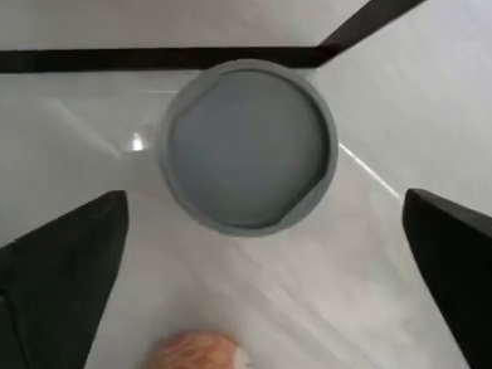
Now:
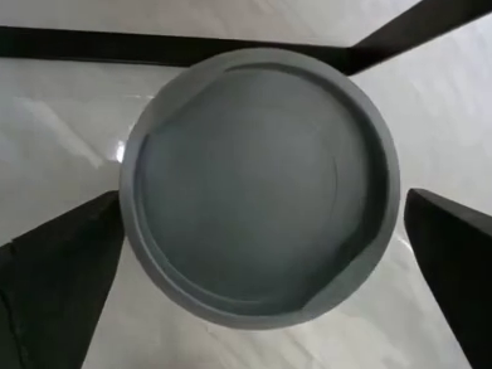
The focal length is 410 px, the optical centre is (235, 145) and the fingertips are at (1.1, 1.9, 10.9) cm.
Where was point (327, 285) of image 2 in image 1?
[291, 210]
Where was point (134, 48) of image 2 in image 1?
[141, 59]
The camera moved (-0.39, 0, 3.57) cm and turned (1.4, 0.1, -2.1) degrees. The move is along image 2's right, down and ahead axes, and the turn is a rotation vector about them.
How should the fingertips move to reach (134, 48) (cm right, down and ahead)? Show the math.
Same point in image 1: (141, 59)
Lens distortion: small
Corrected for the turn = (141, 59) rotated by (-1.4, -0.1, 2.1) degrees = (144, 66)
Disparity in y = 66 - 48 = 18 px
Pixels from centre = 66 - 145 = -79 px
Depth = (focal length · move down - pixels from centre · move ahead) / disparity = (410 · 0 - (-79) · 3.57) / 18 = (0 - (-282.03)) / 18 = 282.03 / 18 = 15.7 cm
Right of the camera = (x - centre x) · depth / focal length = (134 - 235) · 15.7 / 410 = -3.9 cm
Down from the camera = (y - centre y) · depth / focal length = (48 - 145) · 15.7 / 410 = -3.7 cm
Offset = (right, down, depth) - fingertips = (-3.9, -3.7, 15.7) - (1.1, 1.9, 10.9) = (-5.0, -5.6, 4.8) cm
Between the fingers? no
